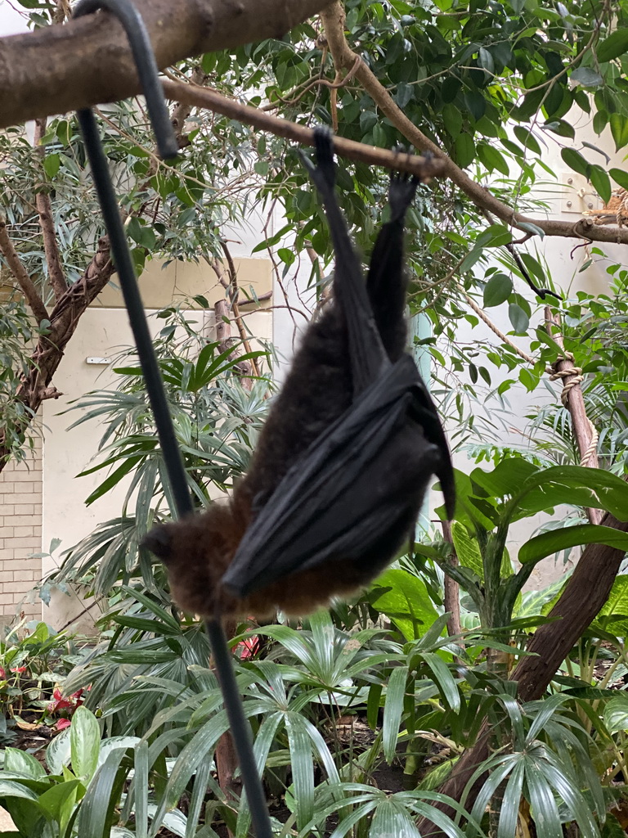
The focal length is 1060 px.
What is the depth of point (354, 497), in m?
0.614
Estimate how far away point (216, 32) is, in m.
0.696
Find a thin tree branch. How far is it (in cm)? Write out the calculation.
Location: (302, 132)
Edge pixels: (162, 82), (614, 240)
Size in the image = √((614 − 162)² + (240 − 82)²) = 479 px
Physical size ≈ 31.3 cm
Depth = focal length × physical size / size in the image = 1060 × 31.3 / 479 = 69.3 cm
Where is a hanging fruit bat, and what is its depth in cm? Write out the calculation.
Location: (324, 451)
Edge pixels: (260, 615), (414, 179)
Size in the image = √((414 − 260)² + (615 − 179)²) = 462 px
Physical size ≈ 27.4 cm
Depth = focal length × physical size / size in the image = 1060 × 27.4 / 462 = 62.9 cm
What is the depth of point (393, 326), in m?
0.731
